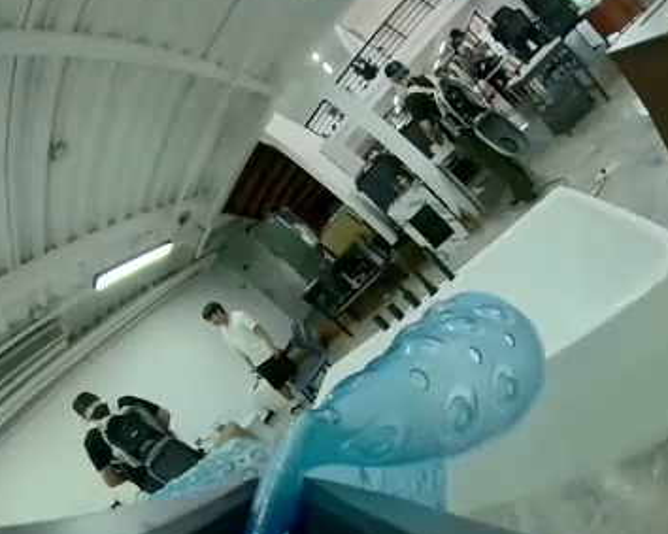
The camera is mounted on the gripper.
[request] The surface at (283, 229) and the surface at (242, 276): which of them is farther from the lens?
[reply] surface at (242, 276)
[request] The surface at (485, 202) and the surface at (168, 310): which of them is farther from the lens?
[reply] surface at (168, 310)
[request] The surface at (146, 312) and the surface at (33, 485): which of them is farther from the lens?
[reply] surface at (146, 312)
[request] From the camera, how far is the surface at (317, 253) (m)? Round it.
[reply] 4.3
[request] What's the 3D distance the surface at (33, 485) to the surface at (242, 276) (m)? Round it.
[reply] 4.9
